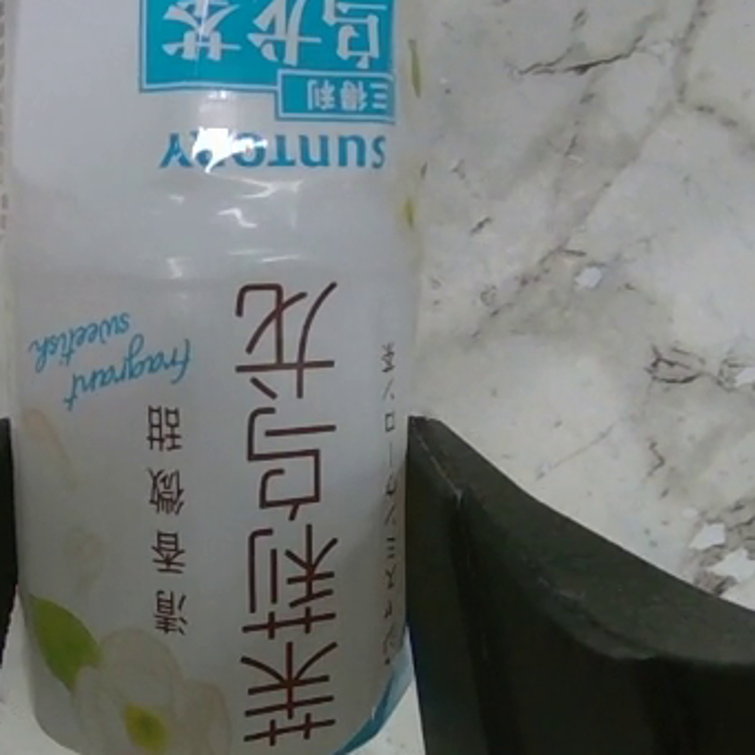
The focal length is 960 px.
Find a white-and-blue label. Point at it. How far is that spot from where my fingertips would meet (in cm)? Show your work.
Where the fingertips would meet: pixel (211, 439), depth ≈ 14.9 cm
White-and-blue label: pixel (266, 21), depth ≈ 11.1 cm
Ahead = object depth - fingertip depth = 11.1 - 14.9 = -3.8 cm
Right of the fingertips ≈ 0.8 cm
Down from the fingertips ≈ -5.3 cm
Straight-line distance = √(ahead² + right² + down²) = √((-3.8)² + 0.8² + (-5.3)²) = 6.6 cm
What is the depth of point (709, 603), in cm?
7.9
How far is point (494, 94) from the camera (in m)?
0.198
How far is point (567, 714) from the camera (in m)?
0.070
